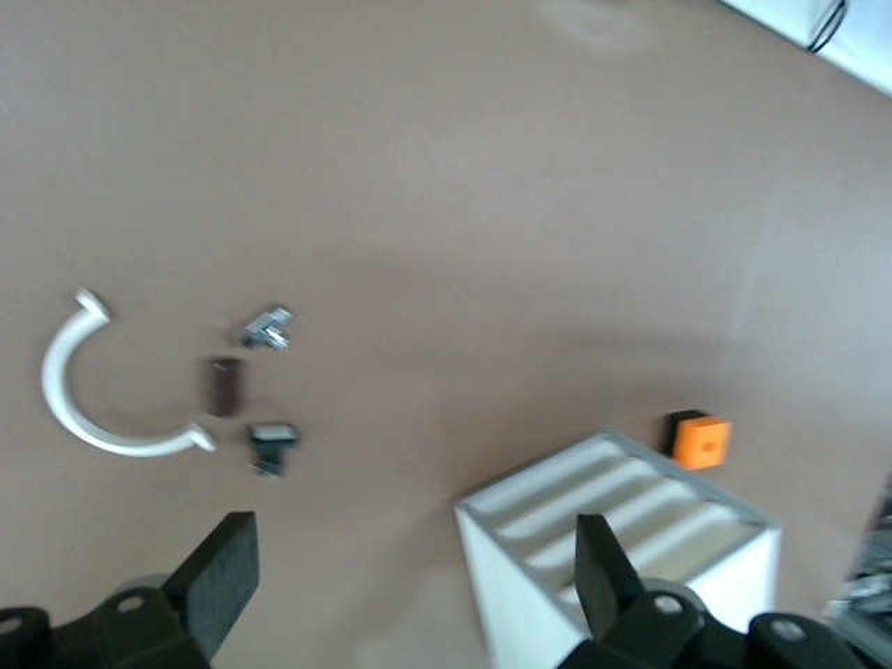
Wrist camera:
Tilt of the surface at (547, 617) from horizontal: 88 degrees
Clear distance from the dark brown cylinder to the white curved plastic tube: 1.8cm
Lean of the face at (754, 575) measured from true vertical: 89 degrees
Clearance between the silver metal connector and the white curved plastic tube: 9.2cm
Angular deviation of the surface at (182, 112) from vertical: 90 degrees
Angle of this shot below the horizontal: 61 degrees
